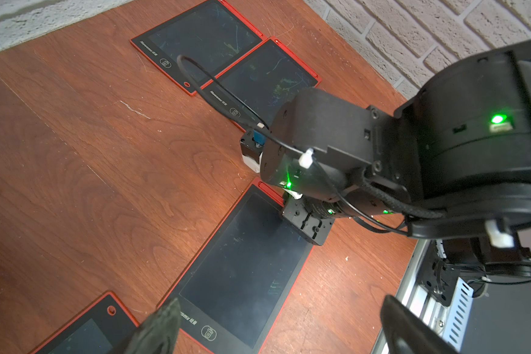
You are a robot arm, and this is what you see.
1. From the fingertips, how far forward (along the gripper axis) is the tablet at (231, 289)?
[A] 133 mm
[B] 90 mm
[A]
2. Based on this wrist cam shot, is the tablet at (231, 289) left of where the TCP is now?
[A] No
[B] Yes
[B]
